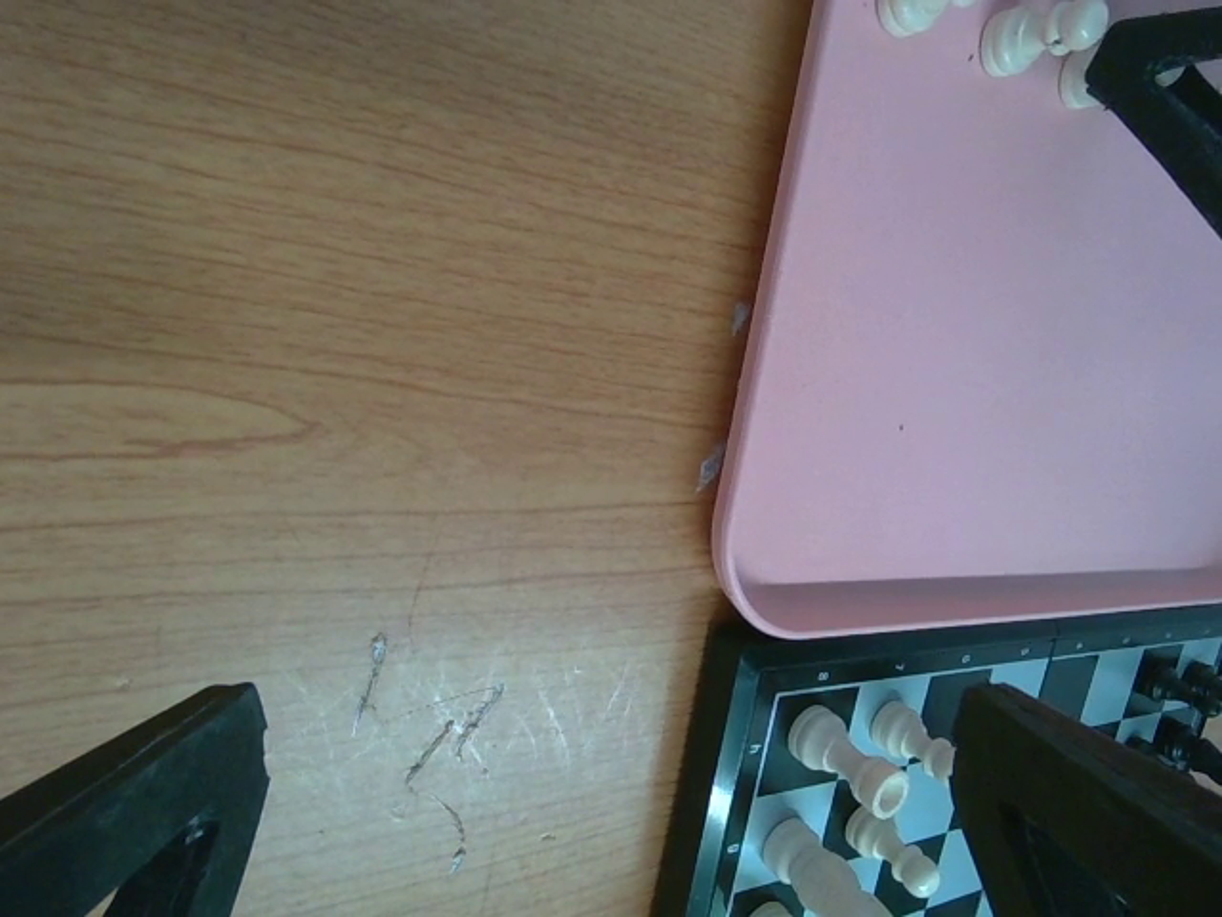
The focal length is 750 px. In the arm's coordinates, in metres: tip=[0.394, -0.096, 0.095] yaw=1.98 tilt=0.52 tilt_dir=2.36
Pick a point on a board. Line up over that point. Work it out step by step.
Board: at (745, 784)
Where the gripper would land: (435, 537)
Offset right in the picture ≈ 0.078 m
Offset up in the picture ≈ -0.081 m
Picture right, in the arm's axes = (cos(yaw), sin(yaw)) = (cos(1.98), sin(1.98)) = (-0.398, 0.917)
Picture up, in the arm's axes = (-sin(yaw), cos(yaw)) = (-0.917, -0.398)
Move = offset right × picture right + offset up × picture up = 0.078 × (-0.398, 0.917) + (-0.081) × (-0.917, -0.398) = (0.043, 0.104) m
New position = tip + move = (0.394, -0.096) + (0.043, 0.104) = (0.437, 0.008) m
Length of the move = √(0.043² + 0.104²) = 0.113 m
Lined up before the move (within 0.02 m)? 0.113 ≥ 0.02, so no
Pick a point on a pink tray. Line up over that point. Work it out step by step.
Pink tray: at (978, 434)
Where the gripper would land: (435, 537)
Offset right in the picture ≈ 0.173 m
Offset up in the picture ≈ 0.008 m
Picture right, in the arm's axes = (cos(yaw), sin(yaw)) = (cos(1.98), sin(1.98)) = (-0.398, 0.917)
Picture up, in the arm's axes = (-sin(yaw), cos(yaw)) = (-0.917, -0.398)
Move = offset right × picture right + offset up × picture up = 0.173 × (-0.398, 0.917) + 0.008 × (-0.917, -0.398) = (-0.076, 0.155) m
New position = tip + move = (0.394, -0.096) + (-0.076, 0.155) = (0.318, 0.059) m
Length of the move = √((-0.076)² + 0.155²) = 0.173 m
Lined up before the move (within 0.02 m)? 0.173 ≥ 0.02, so no
